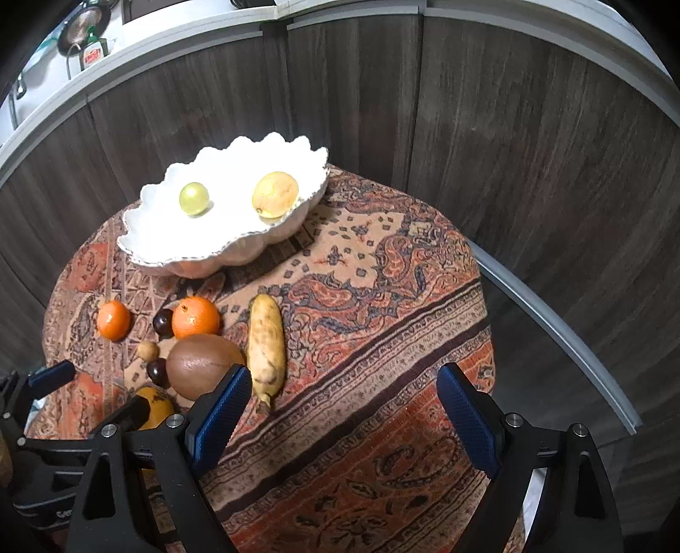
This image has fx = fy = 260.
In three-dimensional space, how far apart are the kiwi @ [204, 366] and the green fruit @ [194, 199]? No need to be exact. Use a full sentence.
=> Going straight from the kiwi @ [204, 366] to the green fruit @ [194, 199] covers 25 cm.
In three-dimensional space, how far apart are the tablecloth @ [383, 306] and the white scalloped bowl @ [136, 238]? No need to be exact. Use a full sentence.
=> Going straight from the tablecloth @ [383, 306] to the white scalloped bowl @ [136, 238] covers 30 cm.
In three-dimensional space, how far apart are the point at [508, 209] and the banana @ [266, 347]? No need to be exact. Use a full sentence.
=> Going straight from the point at [508, 209] to the banana @ [266, 347] covers 31 cm.
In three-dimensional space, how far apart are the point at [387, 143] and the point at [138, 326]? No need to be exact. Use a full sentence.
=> Going straight from the point at [387, 143] to the point at [138, 326] covers 43 cm.
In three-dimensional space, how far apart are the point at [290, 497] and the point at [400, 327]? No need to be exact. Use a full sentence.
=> Going straight from the point at [290, 497] to the point at [400, 327] covers 17 cm.
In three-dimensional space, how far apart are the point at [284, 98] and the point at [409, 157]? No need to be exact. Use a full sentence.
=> Going straight from the point at [284, 98] to the point at [409, 157] covers 39 cm.
